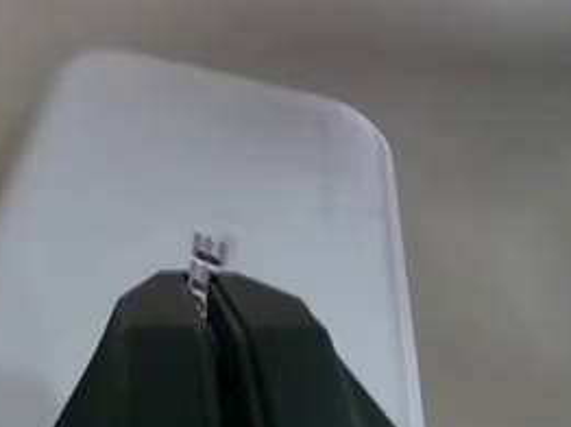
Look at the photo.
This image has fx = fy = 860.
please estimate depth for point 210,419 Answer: Roughly 0.068 m.
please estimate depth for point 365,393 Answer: Roughly 0.076 m.
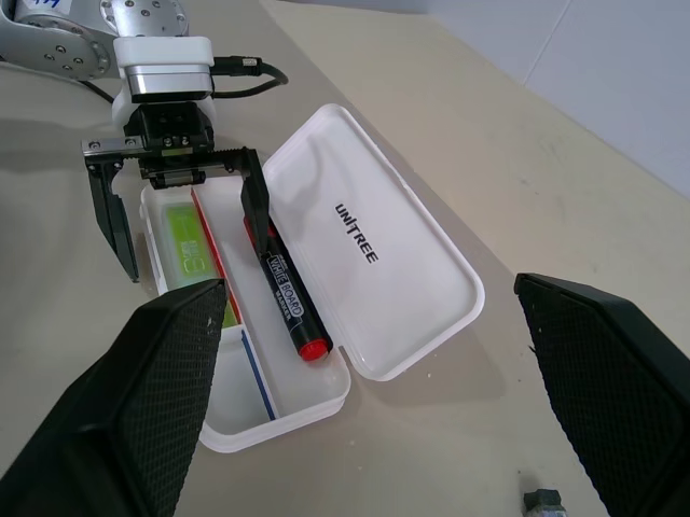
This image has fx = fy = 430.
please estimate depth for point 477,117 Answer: Roughly 0.541 m.
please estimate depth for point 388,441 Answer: Roughly 0.241 m.
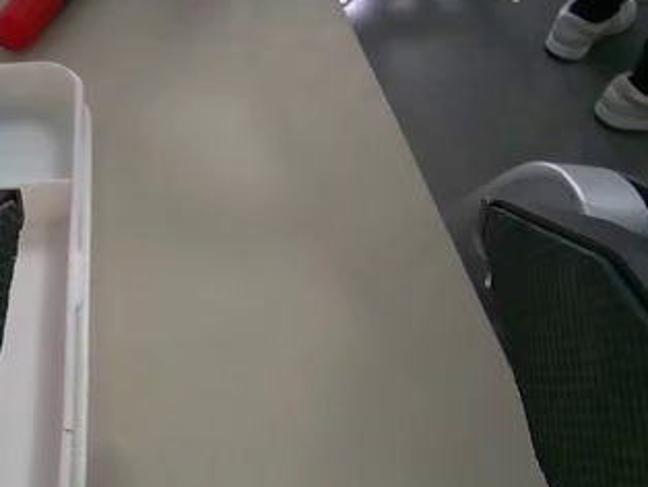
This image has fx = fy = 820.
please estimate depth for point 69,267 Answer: Roughly 0.201 m.
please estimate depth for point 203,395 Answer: Roughly 0.205 m.
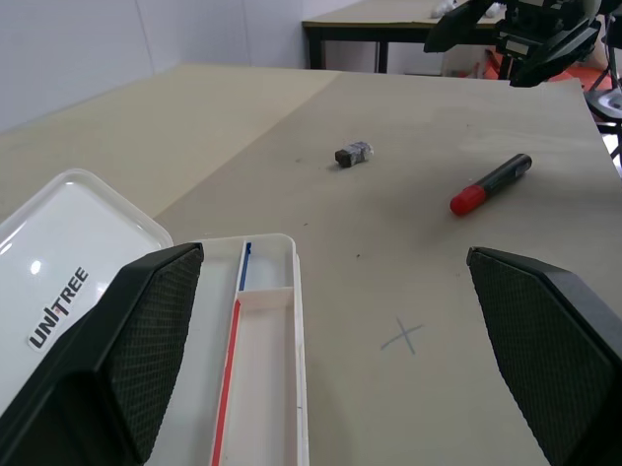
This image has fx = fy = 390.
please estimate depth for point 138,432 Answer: Roughly 0.065 m.
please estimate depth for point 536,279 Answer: Roughly 0.074 m.
